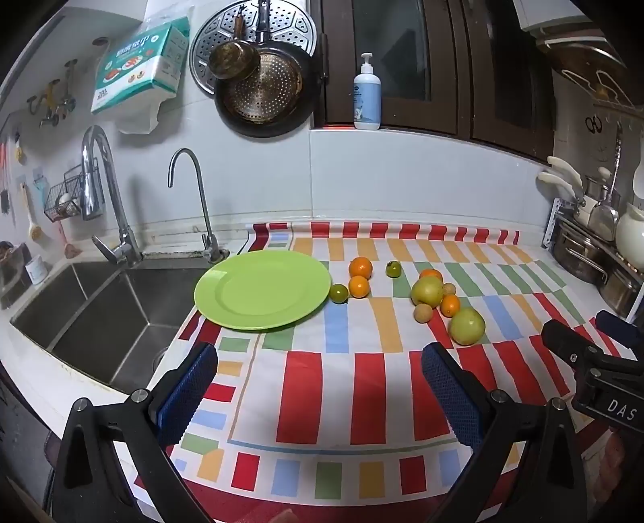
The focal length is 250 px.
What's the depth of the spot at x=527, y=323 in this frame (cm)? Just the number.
29.2

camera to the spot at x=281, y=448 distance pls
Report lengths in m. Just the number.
0.185

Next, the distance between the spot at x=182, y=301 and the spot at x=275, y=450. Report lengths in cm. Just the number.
48.1

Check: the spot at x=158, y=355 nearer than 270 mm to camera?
no

